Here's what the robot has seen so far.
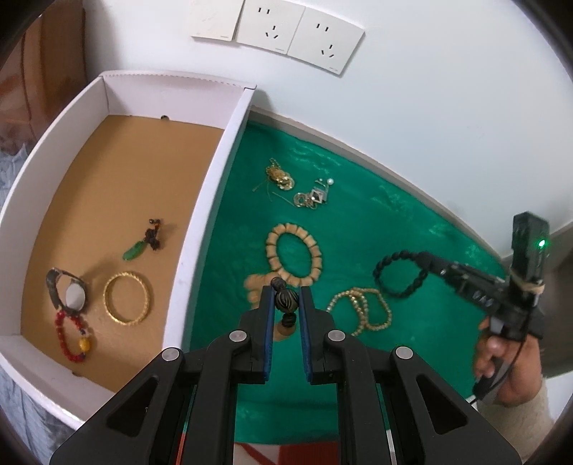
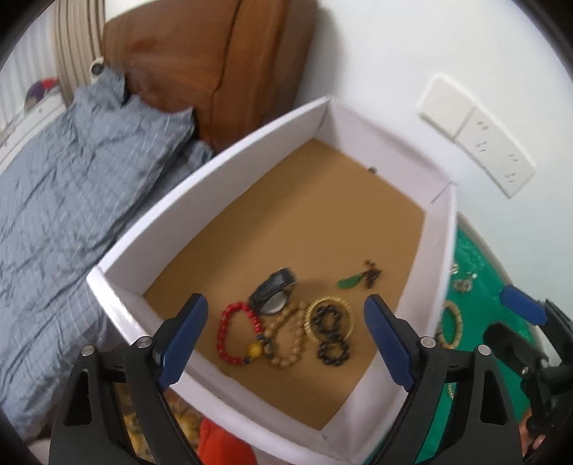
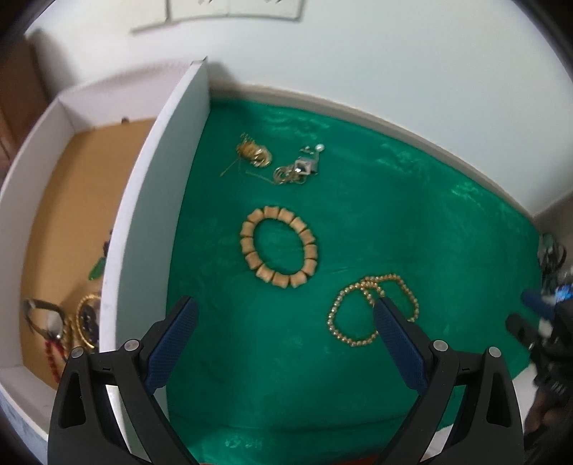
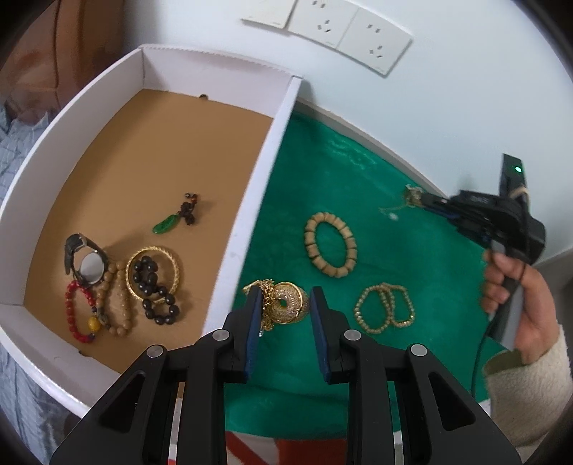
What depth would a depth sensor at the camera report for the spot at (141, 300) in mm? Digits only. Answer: 201
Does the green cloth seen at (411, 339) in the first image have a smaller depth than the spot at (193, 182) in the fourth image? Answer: no
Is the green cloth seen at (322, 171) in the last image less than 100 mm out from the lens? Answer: no
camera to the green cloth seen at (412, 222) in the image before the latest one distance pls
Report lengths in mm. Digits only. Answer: 291
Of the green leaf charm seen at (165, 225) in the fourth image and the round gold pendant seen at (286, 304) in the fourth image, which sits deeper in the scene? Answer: green leaf charm
